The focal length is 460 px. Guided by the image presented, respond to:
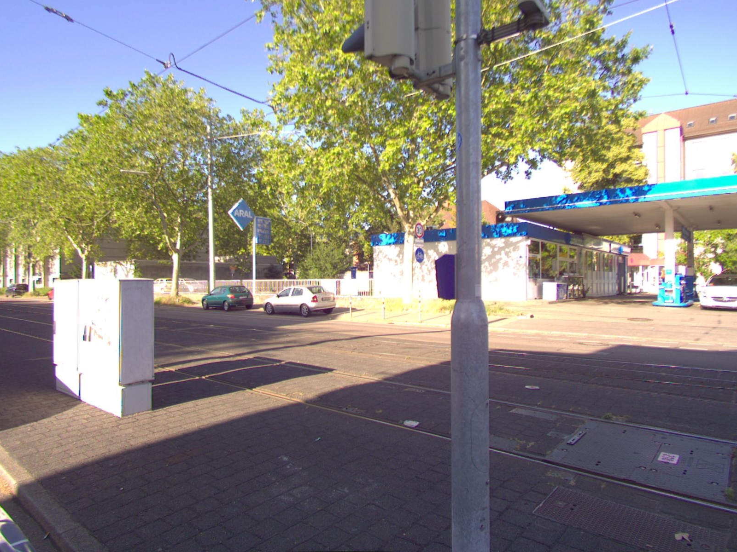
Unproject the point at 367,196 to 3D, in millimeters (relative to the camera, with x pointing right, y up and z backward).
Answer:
(-77, 4106, -24254)

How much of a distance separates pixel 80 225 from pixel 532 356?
42.0m

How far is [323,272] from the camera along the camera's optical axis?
3276cm

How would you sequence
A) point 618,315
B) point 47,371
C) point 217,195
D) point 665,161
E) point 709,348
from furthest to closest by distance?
point 665,161, point 217,195, point 618,315, point 709,348, point 47,371

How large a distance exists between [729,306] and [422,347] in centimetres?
1647

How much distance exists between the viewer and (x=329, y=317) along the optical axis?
2104 cm

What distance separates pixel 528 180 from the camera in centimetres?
2070

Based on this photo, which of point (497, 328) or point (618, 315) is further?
point (618, 315)

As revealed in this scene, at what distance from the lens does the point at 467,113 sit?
6.28 feet

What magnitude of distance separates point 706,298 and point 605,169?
114 ft

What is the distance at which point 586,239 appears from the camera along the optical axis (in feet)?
104

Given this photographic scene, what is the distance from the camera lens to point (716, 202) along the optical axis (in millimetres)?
20948

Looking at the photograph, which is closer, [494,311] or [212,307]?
[494,311]

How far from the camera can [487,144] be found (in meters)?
1.95

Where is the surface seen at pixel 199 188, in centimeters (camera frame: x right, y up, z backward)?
(-1216, 610, -3242)

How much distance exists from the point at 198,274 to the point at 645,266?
4776cm

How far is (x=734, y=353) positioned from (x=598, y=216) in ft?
55.2

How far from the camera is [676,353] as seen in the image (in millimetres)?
9218

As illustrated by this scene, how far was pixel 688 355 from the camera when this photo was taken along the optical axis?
8949mm

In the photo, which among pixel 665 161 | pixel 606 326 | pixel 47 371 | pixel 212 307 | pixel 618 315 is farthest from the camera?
pixel 665 161

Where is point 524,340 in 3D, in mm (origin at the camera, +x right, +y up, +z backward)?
(3906, -1570, -11741)

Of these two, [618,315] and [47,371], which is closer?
[47,371]

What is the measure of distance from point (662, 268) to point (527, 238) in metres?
36.4
